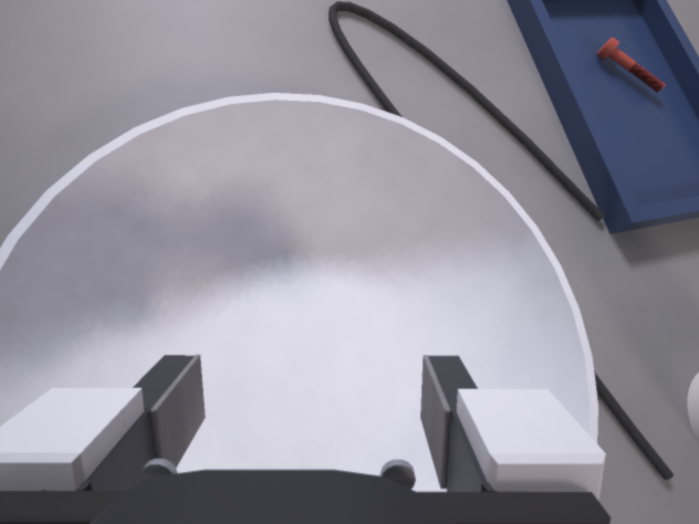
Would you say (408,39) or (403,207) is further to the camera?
(408,39)

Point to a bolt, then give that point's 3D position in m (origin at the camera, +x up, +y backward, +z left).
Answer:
(629, 64), at (0.116, -0.253, -0.165)

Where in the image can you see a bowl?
[287,282]

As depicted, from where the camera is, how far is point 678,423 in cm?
19.5

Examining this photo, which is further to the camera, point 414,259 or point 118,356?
point 414,259

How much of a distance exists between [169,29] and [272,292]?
5.64 inches

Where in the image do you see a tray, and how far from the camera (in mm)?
(623, 103), 252 mm

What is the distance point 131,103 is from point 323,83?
9.1 centimetres

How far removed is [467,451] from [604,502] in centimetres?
14.6

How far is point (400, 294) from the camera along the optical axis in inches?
7.21

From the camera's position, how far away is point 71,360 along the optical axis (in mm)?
137

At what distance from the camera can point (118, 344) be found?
14.8cm

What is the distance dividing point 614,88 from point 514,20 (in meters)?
0.072

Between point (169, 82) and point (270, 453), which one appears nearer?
point (270, 453)

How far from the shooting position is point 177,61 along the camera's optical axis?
20.5 cm

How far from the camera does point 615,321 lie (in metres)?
0.206

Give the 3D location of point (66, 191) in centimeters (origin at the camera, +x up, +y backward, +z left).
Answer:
(2.1, -13.0, 8.6)

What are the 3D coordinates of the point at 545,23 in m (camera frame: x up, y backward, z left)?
(0.135, -0.243, -0.111)

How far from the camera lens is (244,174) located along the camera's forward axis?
0.169 metres

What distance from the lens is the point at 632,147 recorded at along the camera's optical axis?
24.2cm
